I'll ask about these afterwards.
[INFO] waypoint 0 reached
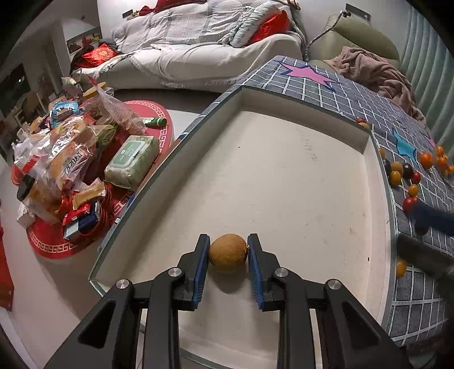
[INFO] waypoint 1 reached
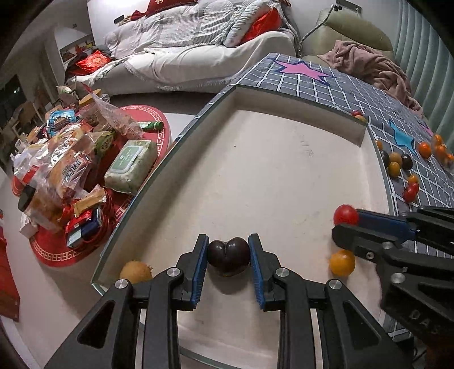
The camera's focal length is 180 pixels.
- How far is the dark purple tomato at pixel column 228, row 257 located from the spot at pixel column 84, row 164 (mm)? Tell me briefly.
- approx 438 mm
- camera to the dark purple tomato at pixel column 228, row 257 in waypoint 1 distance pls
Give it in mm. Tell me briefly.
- It's about 104 mm away.
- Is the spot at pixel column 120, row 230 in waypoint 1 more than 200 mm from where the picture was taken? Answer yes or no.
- No
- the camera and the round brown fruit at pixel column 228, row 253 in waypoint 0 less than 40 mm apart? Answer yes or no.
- No
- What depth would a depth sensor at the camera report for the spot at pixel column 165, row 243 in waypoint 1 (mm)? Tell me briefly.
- 132 mm, roughly.
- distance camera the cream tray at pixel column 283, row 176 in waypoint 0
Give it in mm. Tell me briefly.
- Around 168 mm.
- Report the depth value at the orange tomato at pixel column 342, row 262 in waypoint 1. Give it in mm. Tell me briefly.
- That's 102 mm.
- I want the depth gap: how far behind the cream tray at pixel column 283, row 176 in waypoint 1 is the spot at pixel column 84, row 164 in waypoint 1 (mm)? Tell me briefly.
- That's about 158 mm.
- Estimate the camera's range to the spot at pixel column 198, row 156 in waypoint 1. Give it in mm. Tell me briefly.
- Maybe 181 mm.
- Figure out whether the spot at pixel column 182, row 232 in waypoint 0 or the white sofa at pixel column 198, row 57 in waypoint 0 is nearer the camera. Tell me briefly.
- The spot at pixel column 182, row 232 in waypoint 0 is the nearer one.
